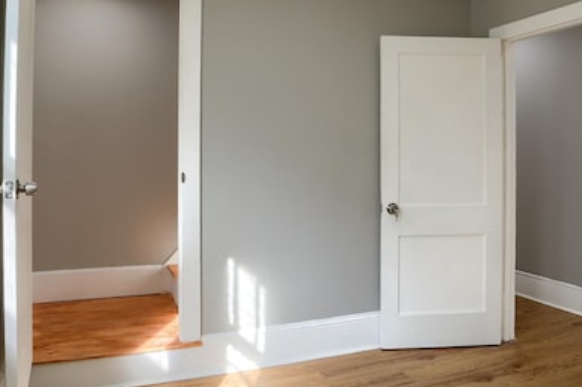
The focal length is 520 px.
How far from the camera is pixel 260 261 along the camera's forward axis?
3.09 m

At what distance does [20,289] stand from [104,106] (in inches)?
87.0

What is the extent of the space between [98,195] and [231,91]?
5.13 ft

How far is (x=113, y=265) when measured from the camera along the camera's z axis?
3.96 meters

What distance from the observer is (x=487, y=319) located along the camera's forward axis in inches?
132

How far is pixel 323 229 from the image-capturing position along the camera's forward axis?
3217 mm

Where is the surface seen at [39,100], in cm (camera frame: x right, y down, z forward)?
(-176, -67, 373)

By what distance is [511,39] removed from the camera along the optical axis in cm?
323

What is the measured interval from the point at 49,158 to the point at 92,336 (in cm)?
140

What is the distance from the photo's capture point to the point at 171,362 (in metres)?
2.92

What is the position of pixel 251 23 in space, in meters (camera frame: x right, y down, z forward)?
(-0.23, -0.98, 2.95)

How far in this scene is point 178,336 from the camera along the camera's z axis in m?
3.04

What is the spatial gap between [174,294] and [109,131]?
128 cm

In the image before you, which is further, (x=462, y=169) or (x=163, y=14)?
(x=163, y=14)

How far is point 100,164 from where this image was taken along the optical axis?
12.8 feet

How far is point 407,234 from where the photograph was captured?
10.7 feet

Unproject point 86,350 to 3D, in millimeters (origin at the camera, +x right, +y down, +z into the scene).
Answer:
(-1064, 810, 2878)

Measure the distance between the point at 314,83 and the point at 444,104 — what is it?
0.83 meters

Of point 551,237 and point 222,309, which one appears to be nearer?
point 222,309

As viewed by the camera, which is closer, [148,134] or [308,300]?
[308,300]

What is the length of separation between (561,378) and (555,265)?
4.90ft
